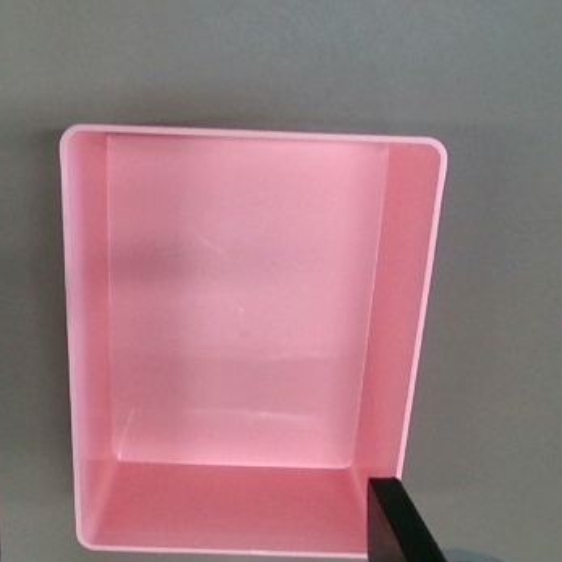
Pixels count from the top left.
### left or right to line up w/ the pink bin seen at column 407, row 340?
Right

### Distance from the jaw tips to the pink bin along the approach axis?
Approximately 28.1 cm

